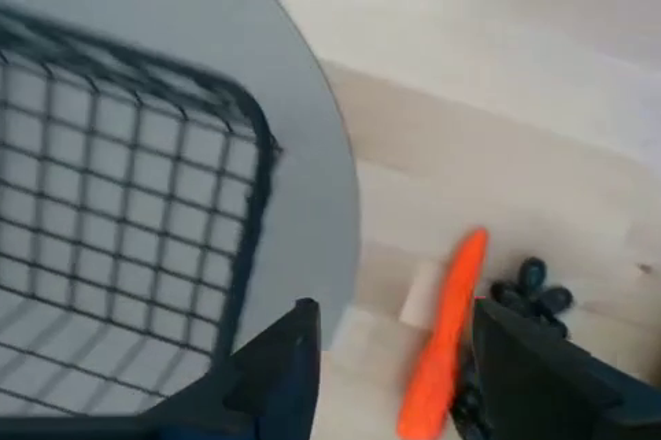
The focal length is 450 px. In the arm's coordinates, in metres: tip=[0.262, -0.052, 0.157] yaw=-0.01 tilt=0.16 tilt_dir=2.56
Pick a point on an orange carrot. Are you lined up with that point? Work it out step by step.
Orange carrot: at (443, 358)
Going straight down, the gripper lands at: (409, 201)
Error right in the image ~ 0.025 m
Error up in the image ~ -0.093 m
Image right, in the arm's axes = (cos(yaw), sin(yaw)) = (cos(-0.01), sin(-0.01)) = (1.000, -0.010)
Image up, in the arm's axes = (-sin(yaw), cos(yaw)) = (0.010, 1.000)
Move = error right * image right + error up * image up = 0.025 * (1.000, -0.010) + (-0.093) * (0.010, 1.000) = (0.024, -0.093) m
New position = tip + move = (0.262, -0.052) + (0.024, -0.093) = (0.286, -0.145) m
Distance to move = sqrt(0.024**2 + (-0.093)**2) = 0.096 m
Lined up (within 0.02 m)? 0.096 >= 0.02, so no
